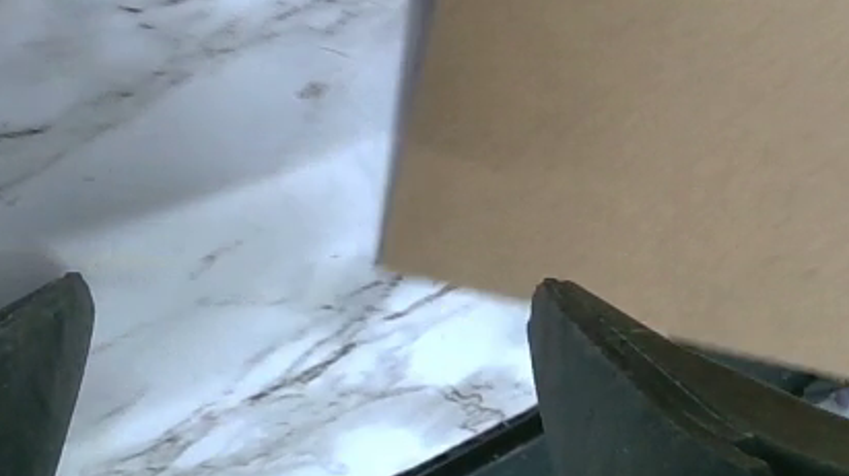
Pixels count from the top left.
Estimate the straight-line distance from the gripper tips to the brown board located at (714, 5).
94 mm
